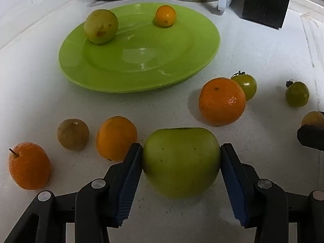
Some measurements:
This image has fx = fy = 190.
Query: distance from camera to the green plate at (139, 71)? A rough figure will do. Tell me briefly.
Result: That's 210 millimeters.
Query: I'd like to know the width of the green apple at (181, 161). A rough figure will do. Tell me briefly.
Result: Somewhere near 45 millimeters.
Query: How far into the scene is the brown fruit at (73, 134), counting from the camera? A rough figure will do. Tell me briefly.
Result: I'd say 137 millimeters.
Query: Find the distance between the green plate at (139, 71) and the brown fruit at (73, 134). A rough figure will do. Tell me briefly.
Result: I'd say 103 millimeters.
